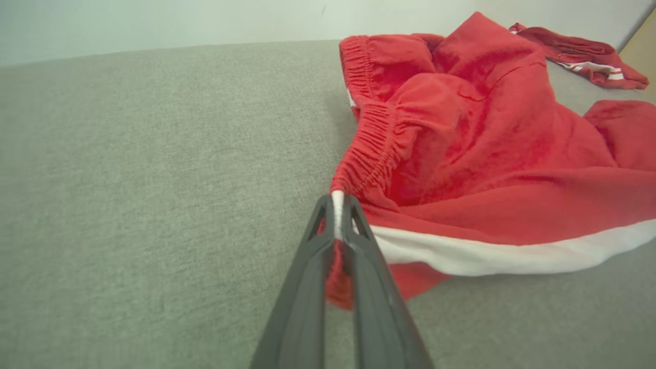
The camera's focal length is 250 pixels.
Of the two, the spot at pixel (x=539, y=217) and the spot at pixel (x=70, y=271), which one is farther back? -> the spot at pixel (x=539, y=217)
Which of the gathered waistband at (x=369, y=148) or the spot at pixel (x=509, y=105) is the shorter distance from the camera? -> the gathered waistband at (x=369, y=148)
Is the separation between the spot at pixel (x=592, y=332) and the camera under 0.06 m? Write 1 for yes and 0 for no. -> 0
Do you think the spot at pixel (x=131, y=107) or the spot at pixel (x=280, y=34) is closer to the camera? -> the spot at pixel (x=131, y=107)
